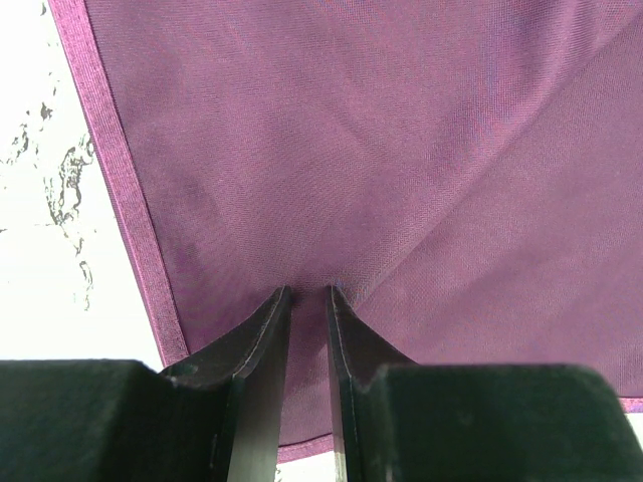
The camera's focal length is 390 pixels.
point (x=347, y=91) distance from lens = 5.0 in
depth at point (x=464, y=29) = 4.8 in
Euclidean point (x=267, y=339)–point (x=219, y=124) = 2.9 in
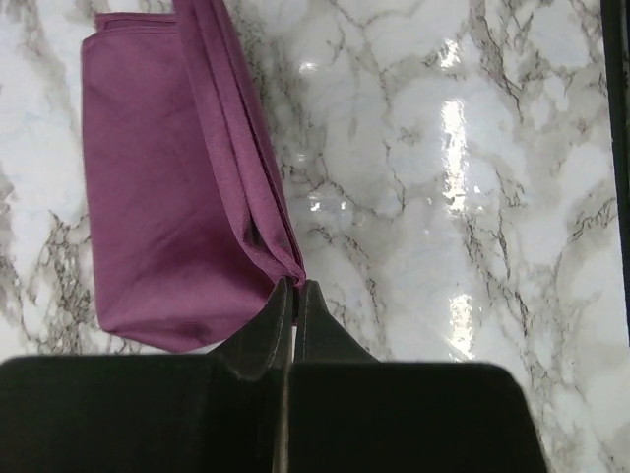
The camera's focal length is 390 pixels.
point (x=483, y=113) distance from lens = 11.0 in
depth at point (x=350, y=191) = 11.1 in
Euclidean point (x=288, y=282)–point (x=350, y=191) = 6.1 in
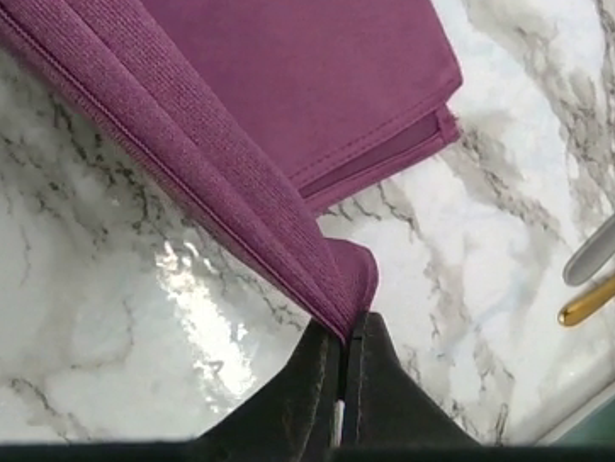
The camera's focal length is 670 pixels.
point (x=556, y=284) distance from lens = 12.6 in
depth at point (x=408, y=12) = 10.3 in
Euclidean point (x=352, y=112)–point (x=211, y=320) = 3.8 in
